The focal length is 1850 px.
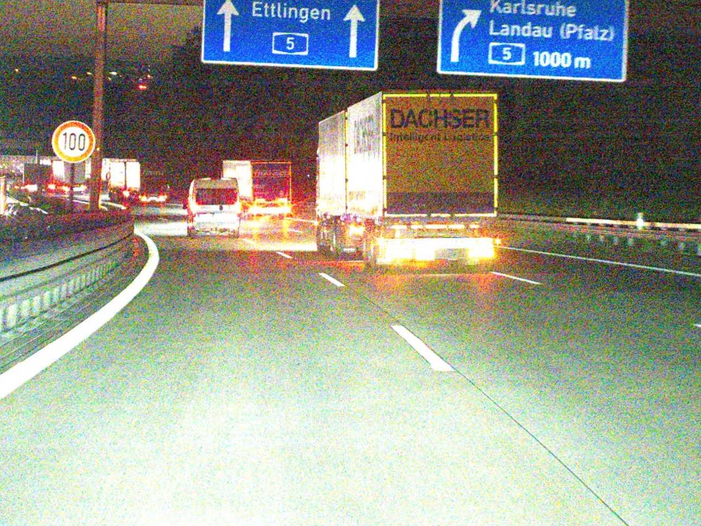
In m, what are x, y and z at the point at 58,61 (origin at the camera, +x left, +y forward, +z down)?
(5.20, 32.80, -3.55)

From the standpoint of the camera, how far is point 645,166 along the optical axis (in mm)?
71641

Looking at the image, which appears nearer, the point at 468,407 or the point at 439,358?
the point at 468,407

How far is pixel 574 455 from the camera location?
11398 mm

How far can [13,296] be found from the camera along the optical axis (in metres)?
20.1

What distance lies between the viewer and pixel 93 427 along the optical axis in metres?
12.8

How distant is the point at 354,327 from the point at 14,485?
13.0m

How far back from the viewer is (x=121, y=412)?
1379 centimetres

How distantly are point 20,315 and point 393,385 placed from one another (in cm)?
762

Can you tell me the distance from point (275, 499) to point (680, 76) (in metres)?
66.3

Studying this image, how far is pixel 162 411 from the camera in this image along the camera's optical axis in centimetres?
1383

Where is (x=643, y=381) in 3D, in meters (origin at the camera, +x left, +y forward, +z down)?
(-2.53, 16.05, 1.02)

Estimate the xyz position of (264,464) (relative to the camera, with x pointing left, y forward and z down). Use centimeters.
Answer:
(51, 1102, 119)

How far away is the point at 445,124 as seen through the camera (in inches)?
1537

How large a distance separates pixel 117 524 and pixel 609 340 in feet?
41.0

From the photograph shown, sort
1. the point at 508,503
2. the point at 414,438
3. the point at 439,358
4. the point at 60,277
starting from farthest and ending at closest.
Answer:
the point at 60,277 > the point at 439,358 > the point at 414,438 > the point at 508,503

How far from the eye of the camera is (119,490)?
32.6ft

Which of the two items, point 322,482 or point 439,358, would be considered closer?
point 322,482

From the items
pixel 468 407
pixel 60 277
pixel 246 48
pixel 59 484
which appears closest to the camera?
pixel 59 484

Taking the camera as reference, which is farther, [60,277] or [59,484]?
[60,277]

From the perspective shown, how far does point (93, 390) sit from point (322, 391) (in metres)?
1.89

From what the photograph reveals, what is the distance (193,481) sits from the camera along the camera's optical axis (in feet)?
34.0

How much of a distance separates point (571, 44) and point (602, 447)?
147ft
